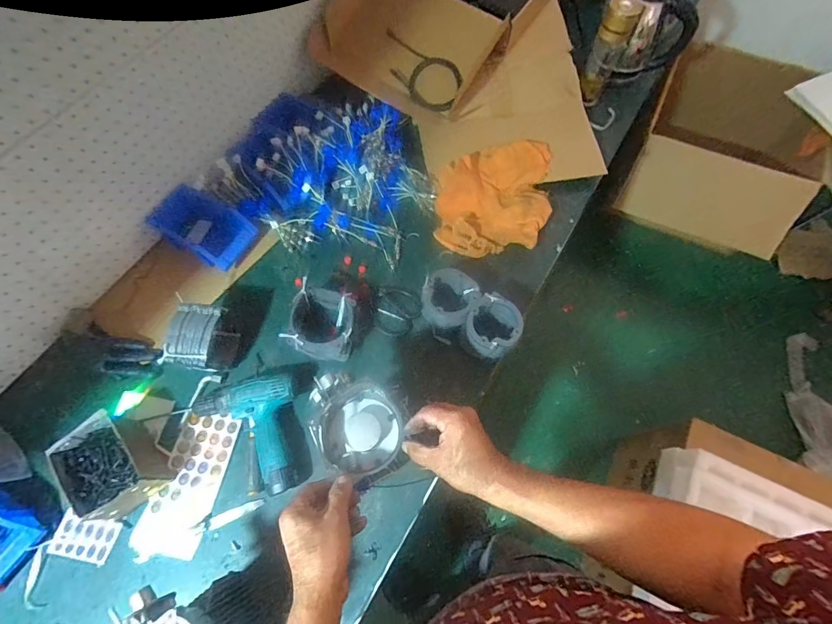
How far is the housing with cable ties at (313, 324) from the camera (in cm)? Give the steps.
Endpoints: (280, 333), (349, 357)
True size ≈ 14.0 cm
Size in the image = √((349 − 280)² + (357 − 333)²) = 73 px
Focal length ≈ 410 px
Depth = focal length × true size / size in the image = 410 × 14.0 / 73 = 78.6 cm
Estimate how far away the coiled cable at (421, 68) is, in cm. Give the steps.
Endpoints: (386, 34), (461, 73)
True size ≈ 19.7 cm
Size in the image = √((461 − 386)² + (73 − 34)²) = 85 px
Depth = focal length × true size / size in the image = 410 × 19.7 / 85 = 95.0 cm
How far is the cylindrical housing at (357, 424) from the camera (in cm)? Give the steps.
Endpoints: (364, 380), (365, 489)
True size ≈ 15.0 cm
Size in the image = √((365 − 364)² + (489 − 380)²) = 109 px
Depth = focal length × true size / size in the image = 410 × 15.0 / 109 = 56.4 cm
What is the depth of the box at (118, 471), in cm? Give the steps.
Endpoints: (64, 499), (149, 435)
True size ≈ 17.6 cm
Size in the image = √((149 − 64)² + (499 − 435)²) = 106 px
Depth = focal length × true size / size in the image = 410 × 17.6 / 106 = 68.1 cm
